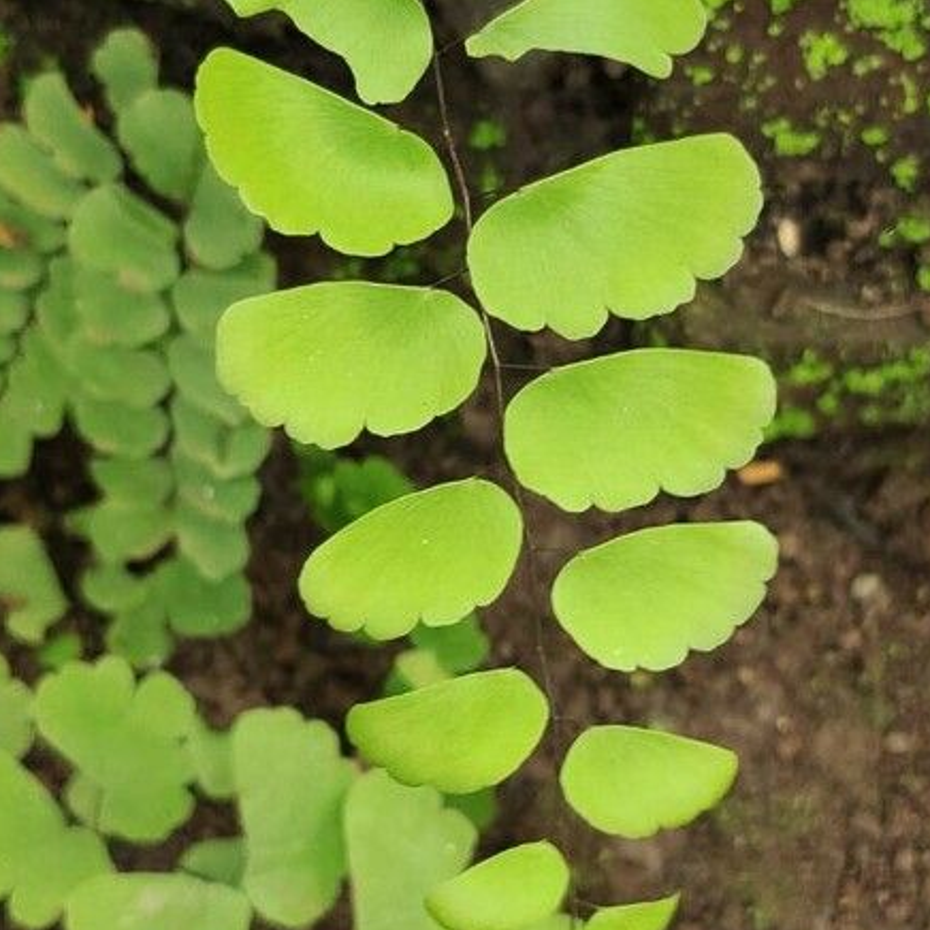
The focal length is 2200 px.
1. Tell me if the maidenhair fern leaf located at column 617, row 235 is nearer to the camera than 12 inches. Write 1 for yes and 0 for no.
1
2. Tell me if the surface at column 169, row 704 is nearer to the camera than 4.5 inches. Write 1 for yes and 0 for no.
0
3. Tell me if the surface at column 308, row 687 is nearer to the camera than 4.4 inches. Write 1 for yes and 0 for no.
0
